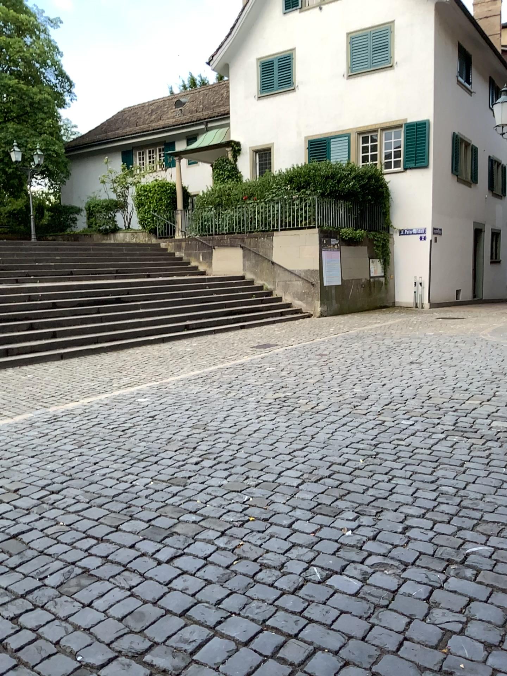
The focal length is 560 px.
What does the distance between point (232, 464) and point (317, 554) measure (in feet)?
4.48

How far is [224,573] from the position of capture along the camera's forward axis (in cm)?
262

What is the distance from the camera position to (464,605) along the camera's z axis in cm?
231

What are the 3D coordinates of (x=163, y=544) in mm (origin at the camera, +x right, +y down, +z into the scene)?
(-474, 1086, 2928)

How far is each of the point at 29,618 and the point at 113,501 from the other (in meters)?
1.14

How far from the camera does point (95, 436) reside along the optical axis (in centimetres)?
493

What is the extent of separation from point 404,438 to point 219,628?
2.55m

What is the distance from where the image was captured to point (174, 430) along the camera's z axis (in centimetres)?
495

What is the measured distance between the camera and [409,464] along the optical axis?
384cm

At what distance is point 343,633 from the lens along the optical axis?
2.16 m

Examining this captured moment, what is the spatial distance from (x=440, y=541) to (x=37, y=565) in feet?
6.64

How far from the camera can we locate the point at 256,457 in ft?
13.6

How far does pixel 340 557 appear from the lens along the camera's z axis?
106 inches

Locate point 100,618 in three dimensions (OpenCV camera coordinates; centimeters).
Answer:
(-64, 117, 233)

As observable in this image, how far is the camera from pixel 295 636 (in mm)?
2154

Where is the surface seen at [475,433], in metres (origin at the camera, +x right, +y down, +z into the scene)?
(1.74, 0.76, 4.41)
